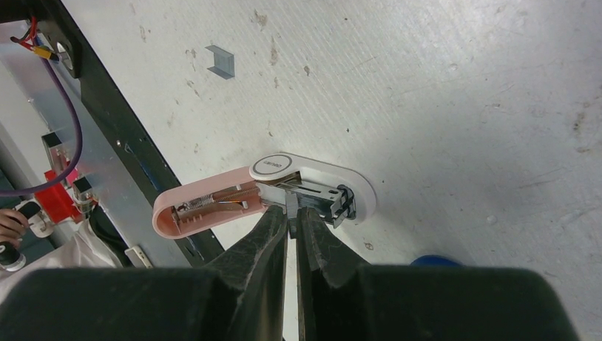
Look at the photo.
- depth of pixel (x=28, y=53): 51.3 cm
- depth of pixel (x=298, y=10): 13.0 cm
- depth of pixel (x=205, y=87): 20.6 cm
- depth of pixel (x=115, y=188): 54.4 cm
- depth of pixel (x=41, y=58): 42.8 cm
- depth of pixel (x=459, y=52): 9.8 cm
